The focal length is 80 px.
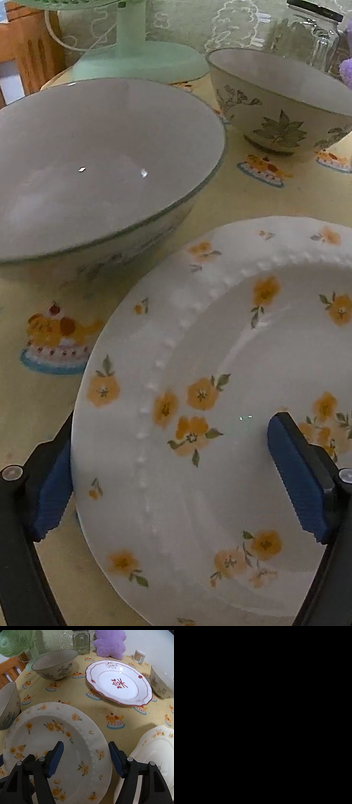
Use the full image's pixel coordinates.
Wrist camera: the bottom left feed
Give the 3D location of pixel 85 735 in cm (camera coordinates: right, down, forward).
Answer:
(-0.3, 2.5, 10.9)

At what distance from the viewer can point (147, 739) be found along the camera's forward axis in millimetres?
100

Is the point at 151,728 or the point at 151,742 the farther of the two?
the point at 151,728

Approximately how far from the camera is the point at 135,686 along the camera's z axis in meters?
0.192

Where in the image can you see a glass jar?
(81, 641)

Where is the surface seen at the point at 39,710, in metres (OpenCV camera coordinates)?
(-0.084, -0.013, 0.127)

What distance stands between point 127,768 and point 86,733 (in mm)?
70

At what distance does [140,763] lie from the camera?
0.217 ft

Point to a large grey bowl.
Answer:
[3, 706]

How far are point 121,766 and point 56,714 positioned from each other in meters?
0.112

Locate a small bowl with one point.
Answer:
(162, 682)

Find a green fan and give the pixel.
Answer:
(12, 641)

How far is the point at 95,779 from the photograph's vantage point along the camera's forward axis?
8.4 cm

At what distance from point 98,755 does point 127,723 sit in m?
0.093

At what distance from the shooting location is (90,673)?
0.579 ft

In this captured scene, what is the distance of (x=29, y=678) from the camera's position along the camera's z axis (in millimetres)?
231

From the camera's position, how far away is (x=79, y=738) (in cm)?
11.2

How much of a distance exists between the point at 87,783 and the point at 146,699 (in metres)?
0.191

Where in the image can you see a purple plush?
(109, 643)

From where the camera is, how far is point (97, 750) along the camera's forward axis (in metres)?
0.100

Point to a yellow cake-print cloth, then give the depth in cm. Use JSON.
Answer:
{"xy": [99, 716], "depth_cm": 15.9}

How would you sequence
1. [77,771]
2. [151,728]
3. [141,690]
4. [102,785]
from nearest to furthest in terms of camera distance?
[102,785] < [77,771] < [151,728] < [141,690]

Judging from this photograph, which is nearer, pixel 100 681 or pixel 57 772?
pixel 57 772
